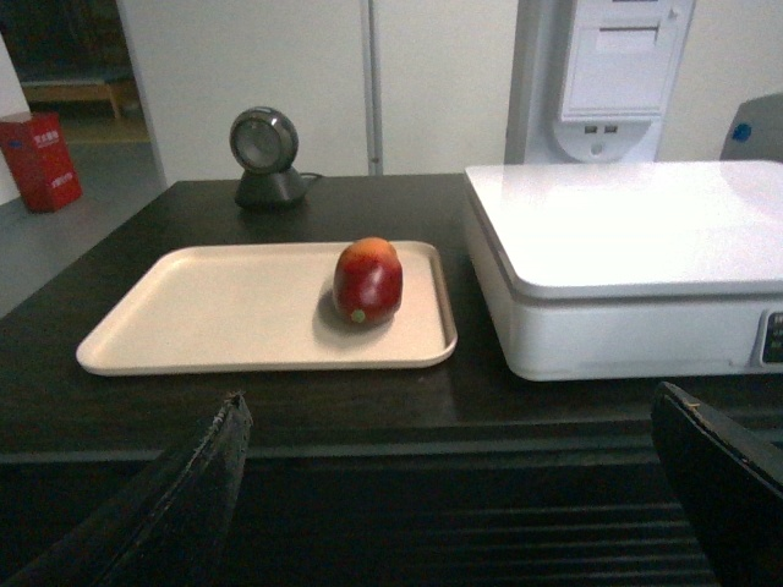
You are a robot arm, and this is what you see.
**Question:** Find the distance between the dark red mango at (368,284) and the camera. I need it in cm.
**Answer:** Depth: 40.0 centimetres.

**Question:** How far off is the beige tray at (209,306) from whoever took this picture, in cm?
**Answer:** 46.4 centimetres from the camera.

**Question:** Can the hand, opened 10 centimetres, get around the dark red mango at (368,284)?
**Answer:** Yes

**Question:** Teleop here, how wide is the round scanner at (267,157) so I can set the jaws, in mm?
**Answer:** roughly 85 millimetres

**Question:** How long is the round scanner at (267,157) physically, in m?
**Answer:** 0.132 metres end to end.

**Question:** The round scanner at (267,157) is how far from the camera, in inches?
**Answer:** It's 26.7 inches away.

